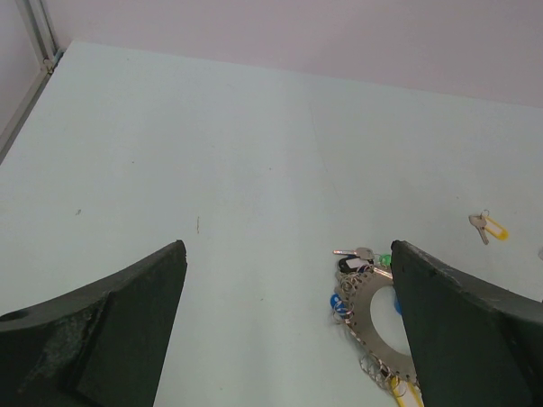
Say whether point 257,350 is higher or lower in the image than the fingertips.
Lower
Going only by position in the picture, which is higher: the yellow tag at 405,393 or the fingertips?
The fingertips
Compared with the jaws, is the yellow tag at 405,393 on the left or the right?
Right
